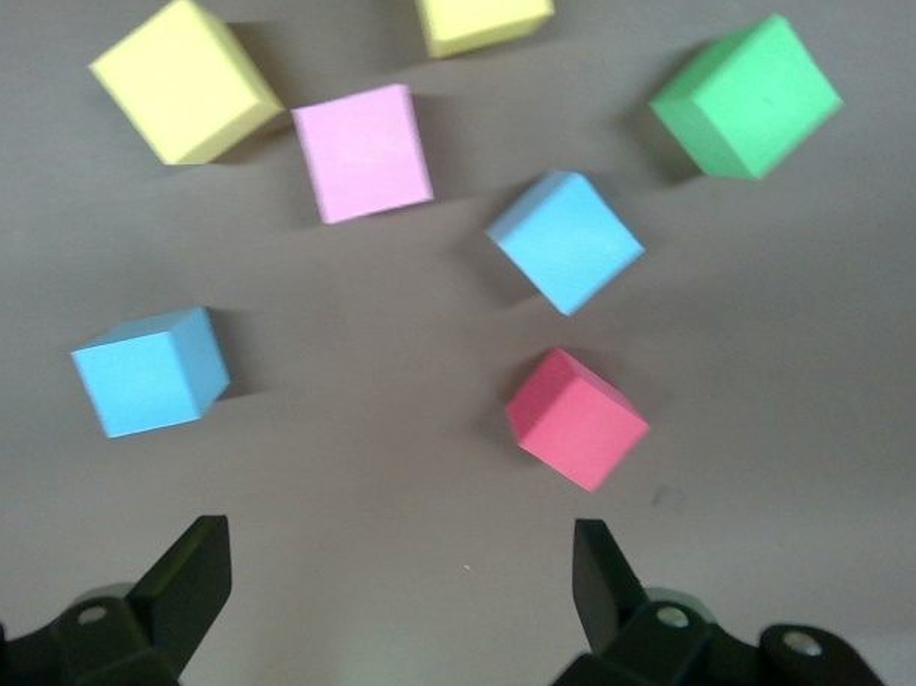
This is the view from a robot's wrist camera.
| side shift to align with the yellow cube at (180, 76) | Left by 12 cm. |
| axial distance tip to the yellow cube at (180, 76) | 15 cm. |
| the pink block at (361, 139) lateral side relative to the gripper | Left. |
| gripper move toward the light blue block at (562, 234) | Right by 8 cm; up by 10 cm; forward by 18 cm. |
| forward reach from the jaw tips to the pink block at (361, 139) | 17 cm. |
| Image vertical correction to aim the jaws at the pink block at (361, 139) | Up. |
